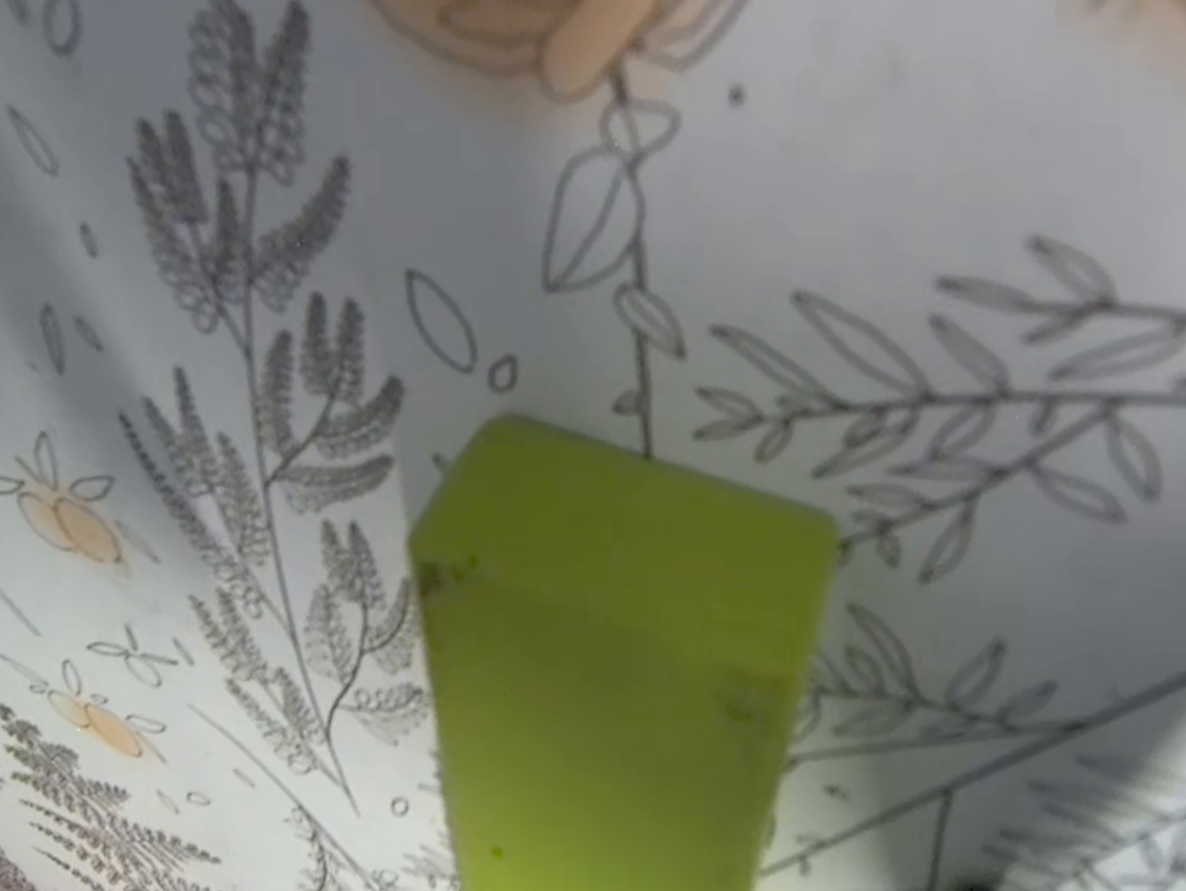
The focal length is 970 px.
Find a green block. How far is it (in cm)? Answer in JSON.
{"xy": [618, 581], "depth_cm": 7.0}
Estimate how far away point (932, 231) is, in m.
0.06
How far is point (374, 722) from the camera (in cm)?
12.8
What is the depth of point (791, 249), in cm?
6.4
